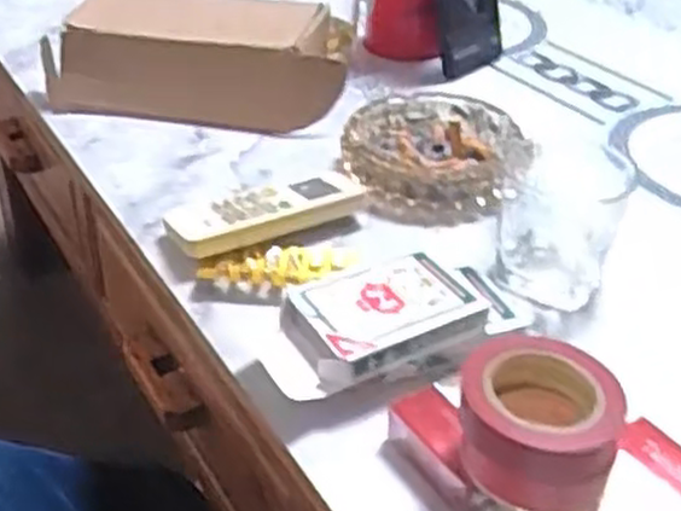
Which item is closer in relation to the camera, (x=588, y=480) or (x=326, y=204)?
(x=588, y=480)

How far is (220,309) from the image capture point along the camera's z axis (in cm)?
53.6

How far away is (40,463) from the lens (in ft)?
1.778

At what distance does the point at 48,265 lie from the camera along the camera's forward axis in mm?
1217

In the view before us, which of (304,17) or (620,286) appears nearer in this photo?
(620,286)

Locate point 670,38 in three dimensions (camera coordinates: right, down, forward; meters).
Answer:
(0.315, -0.212, 0.914)

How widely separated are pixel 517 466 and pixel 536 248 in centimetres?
23.0

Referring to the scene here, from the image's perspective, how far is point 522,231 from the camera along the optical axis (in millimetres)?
609

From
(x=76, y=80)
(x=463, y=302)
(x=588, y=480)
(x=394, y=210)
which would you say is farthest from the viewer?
(x=76, y=80)

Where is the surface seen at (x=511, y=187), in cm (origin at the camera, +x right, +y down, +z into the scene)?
(11.2, -4.6, 62.3)

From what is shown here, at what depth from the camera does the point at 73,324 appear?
3.819ft

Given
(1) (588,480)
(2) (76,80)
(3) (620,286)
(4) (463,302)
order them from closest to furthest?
(1) (588,480)
(4) (463,302)
(3) (620,286)
(2) (76,80)

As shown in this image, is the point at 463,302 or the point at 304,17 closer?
the point at 463,302

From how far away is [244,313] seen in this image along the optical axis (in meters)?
0.532

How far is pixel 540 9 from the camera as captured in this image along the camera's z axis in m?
0.982

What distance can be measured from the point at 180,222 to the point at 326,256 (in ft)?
0.323

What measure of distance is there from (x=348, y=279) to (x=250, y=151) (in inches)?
8.41

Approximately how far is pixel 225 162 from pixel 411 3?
0.266m

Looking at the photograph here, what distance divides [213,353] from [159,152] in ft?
0.745

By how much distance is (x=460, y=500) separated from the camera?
433 millimetres

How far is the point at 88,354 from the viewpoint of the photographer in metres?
1.141

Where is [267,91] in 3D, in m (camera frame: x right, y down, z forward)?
(-0.058, -0.131, 0.708)

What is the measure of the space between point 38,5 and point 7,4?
40mm
